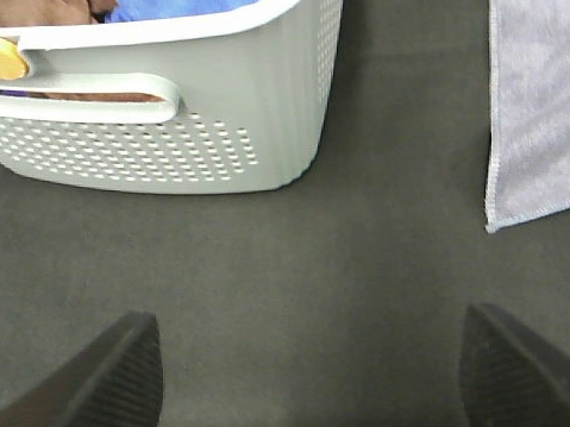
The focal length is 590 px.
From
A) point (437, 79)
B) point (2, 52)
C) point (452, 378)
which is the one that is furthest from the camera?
point (437, 79)

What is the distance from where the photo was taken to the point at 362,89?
427 mm

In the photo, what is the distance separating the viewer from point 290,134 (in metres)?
0.334

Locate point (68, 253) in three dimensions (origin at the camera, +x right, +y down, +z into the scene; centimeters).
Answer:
(-14.5, 2.7, 40.4)

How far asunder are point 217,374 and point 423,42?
278 millimetres

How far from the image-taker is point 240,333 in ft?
1.223

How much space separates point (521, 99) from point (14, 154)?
338 mm

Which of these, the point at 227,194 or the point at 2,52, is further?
the point at 227,194

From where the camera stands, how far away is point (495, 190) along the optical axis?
1.260ft

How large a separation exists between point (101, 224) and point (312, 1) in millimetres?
232

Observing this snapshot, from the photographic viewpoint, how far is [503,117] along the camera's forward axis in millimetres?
405

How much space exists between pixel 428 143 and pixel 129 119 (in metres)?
0.213

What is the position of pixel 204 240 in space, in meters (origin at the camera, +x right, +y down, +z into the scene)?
(-0.054, 0.018, 0.398)

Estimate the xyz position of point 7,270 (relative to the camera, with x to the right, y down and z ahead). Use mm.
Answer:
(-185, 38, 404)

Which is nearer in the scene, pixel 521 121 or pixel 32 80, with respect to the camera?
pixel 32 80

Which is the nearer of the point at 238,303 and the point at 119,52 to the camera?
the point at 119,52

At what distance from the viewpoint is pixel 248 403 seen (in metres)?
0.357

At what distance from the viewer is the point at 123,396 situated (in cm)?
10.0

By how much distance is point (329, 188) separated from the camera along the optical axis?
1.320ft

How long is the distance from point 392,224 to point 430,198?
0.105 ft

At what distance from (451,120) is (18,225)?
1.016ft

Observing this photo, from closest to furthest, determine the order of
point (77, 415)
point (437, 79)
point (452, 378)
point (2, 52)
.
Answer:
1. point (77, 415)
2. point (2, 52)
3. point (452, 378)
4. point (437, 79)

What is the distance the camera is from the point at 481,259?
374mm
